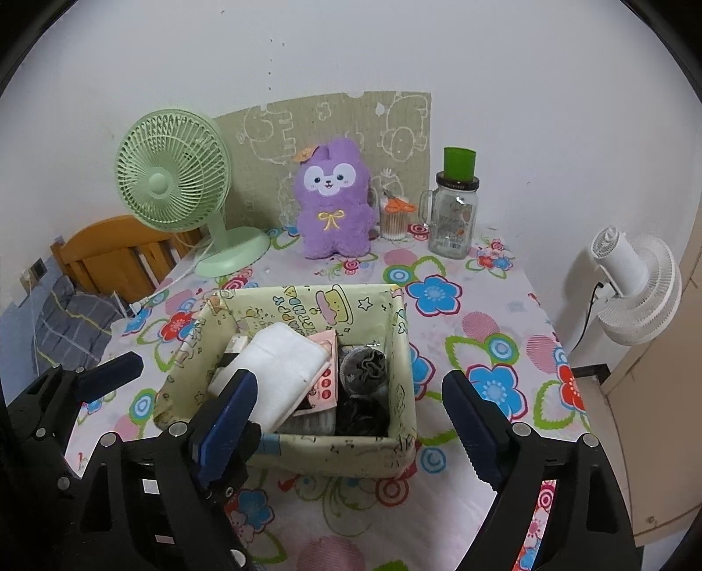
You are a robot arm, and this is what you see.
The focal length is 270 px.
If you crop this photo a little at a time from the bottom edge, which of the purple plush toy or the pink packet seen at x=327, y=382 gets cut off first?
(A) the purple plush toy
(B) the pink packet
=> (B)
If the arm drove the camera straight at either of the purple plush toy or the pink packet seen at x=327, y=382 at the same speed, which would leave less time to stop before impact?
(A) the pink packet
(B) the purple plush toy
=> (A)
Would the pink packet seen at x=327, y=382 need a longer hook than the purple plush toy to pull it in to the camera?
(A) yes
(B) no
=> (B)
